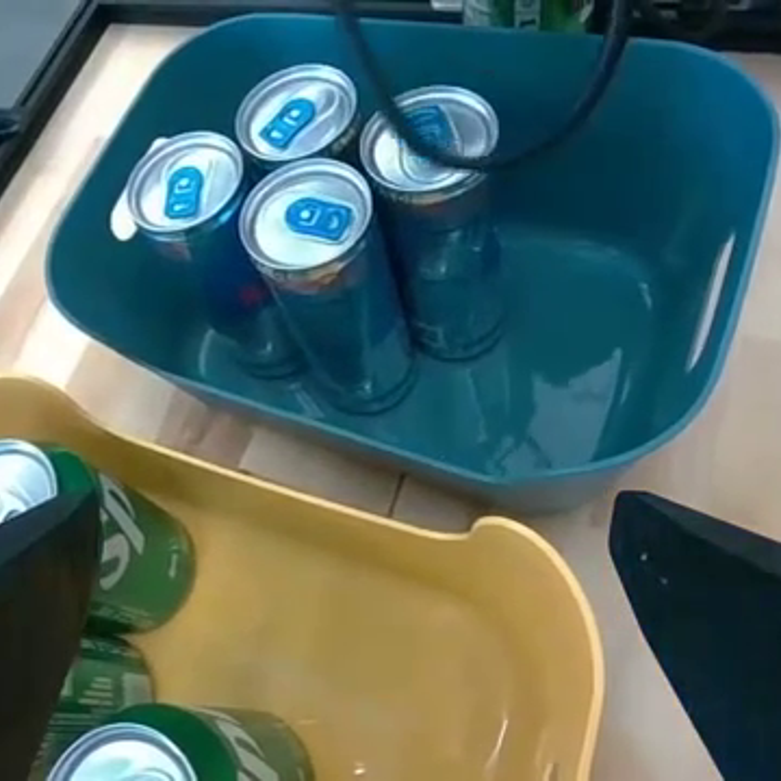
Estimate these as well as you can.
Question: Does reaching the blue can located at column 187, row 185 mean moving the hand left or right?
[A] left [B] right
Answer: [A]

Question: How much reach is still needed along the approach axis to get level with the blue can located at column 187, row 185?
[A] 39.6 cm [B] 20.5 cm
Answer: [B]

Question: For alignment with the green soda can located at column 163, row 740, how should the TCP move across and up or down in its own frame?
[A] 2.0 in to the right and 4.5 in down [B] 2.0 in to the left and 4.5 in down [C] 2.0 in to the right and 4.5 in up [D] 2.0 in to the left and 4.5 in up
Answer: [B]

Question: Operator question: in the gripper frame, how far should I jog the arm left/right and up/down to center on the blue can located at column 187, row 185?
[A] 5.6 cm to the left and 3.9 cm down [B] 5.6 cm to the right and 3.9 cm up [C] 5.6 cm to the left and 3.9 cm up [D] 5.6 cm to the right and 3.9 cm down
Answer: [C]

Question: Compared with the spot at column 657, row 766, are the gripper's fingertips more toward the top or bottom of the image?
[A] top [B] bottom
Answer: [A]

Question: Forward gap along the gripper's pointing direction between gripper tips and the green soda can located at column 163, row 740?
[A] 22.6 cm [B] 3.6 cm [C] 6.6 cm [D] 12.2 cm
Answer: [C]

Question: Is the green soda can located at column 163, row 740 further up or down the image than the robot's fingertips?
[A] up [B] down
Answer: [B]

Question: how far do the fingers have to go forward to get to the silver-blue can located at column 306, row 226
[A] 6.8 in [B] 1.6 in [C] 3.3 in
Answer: [A]

